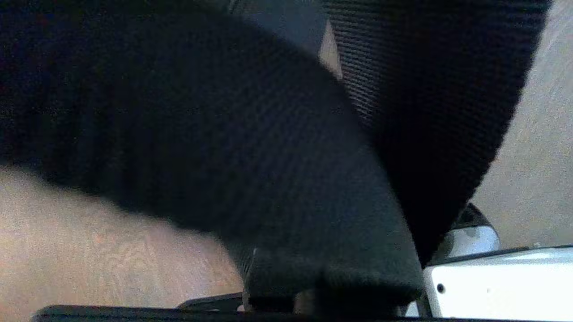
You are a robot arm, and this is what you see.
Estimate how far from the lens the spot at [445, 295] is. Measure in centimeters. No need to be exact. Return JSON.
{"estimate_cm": 42}

